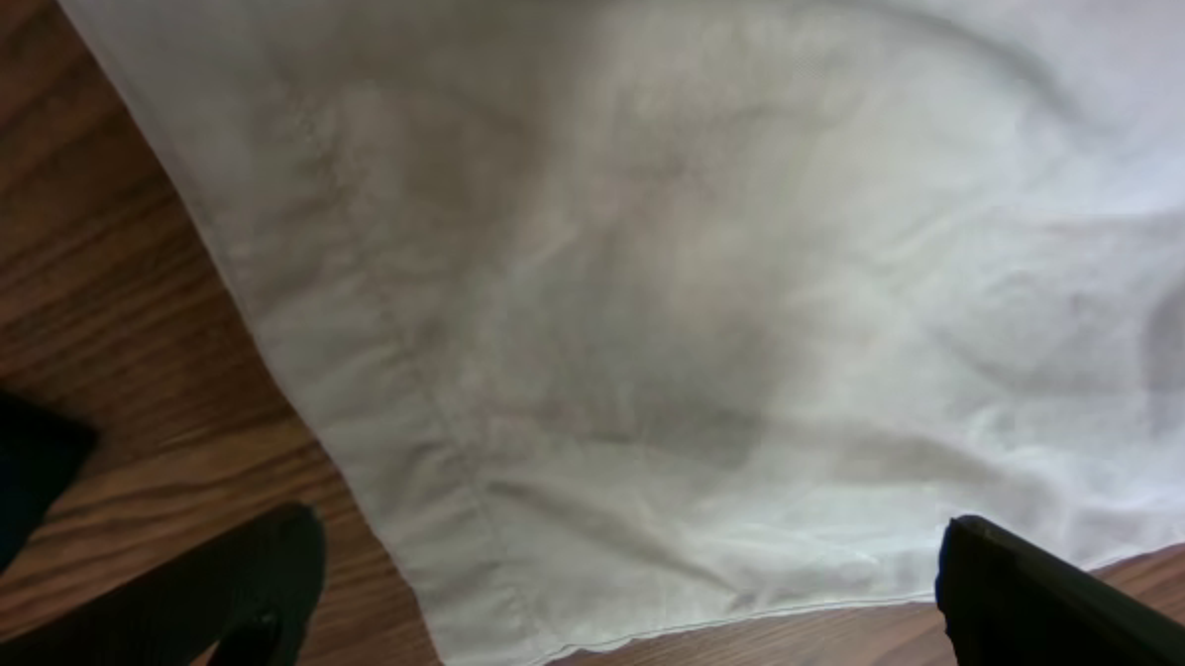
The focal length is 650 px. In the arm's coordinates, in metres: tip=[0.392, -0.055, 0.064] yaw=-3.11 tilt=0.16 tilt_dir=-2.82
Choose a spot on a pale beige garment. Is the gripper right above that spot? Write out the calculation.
Pale beige garment: at (742, 250)
Spot straight below the gripper: (590, 329)
Error right in the image ≈ 0.038 m
Error up in the image ≈ 0.019 m
Image right, in the arm's axes = (cos(yaw), sin(yaw)) = (cos(-3.11), sin(-3.11)) = (-1.000, -0.032)
Image up, in the arm's axes = (-sin(yaw), cos(yaw)) = (0.032, -1.000)
Move = error right × image right + error up × image up = 0.038 × (-1.000, -0.032) + 0.019 × (0.032, -1.000) = (-0.037, -0.020) m
New position = tip + move = (0.392, -0.055) + (-0.037, -0.020) = (0.355, -0.075) m
Length of the move = √((-0.037)² + (-0.020)²) = 0.042 m
Lined up (within 0.02 m)? 0.042 ≥ 0.02, so no
